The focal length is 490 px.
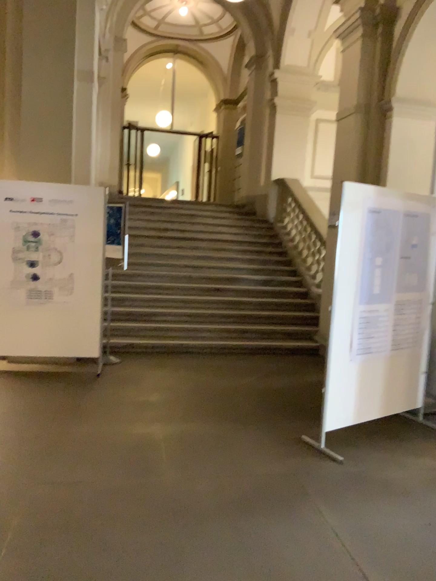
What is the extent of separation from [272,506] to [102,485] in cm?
100

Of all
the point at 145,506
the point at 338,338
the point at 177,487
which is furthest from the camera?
the point at 338,338

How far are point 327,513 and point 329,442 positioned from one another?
3.18ft

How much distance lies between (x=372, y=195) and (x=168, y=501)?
249 cm

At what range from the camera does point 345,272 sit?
136 inches

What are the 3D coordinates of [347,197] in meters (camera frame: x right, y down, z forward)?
(0.94, -0.67, 3.55)

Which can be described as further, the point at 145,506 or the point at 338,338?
the point at 338,338

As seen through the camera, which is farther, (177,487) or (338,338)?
(338,338)

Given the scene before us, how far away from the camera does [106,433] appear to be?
3.59 m

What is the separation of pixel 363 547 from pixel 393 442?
57.0 inches

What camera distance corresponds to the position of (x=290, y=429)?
3.87 metres

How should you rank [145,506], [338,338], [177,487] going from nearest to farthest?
1. [145,506]
2. [177,487]
3. [338,338]

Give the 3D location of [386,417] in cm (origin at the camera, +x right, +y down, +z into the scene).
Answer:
(144, 111, 421)

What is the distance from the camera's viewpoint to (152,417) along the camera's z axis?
13.0ft

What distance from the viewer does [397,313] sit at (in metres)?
3.87

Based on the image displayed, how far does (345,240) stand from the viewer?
347 cm

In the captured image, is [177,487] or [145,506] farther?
[177,487]

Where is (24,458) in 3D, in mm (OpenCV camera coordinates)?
(-1252, 1095, 3143)

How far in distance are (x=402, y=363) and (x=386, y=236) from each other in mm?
1090

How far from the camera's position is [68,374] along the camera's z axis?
4.97 metres

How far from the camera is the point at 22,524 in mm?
2463

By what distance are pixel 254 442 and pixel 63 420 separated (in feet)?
4.90

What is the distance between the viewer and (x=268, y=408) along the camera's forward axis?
4309 millimetres
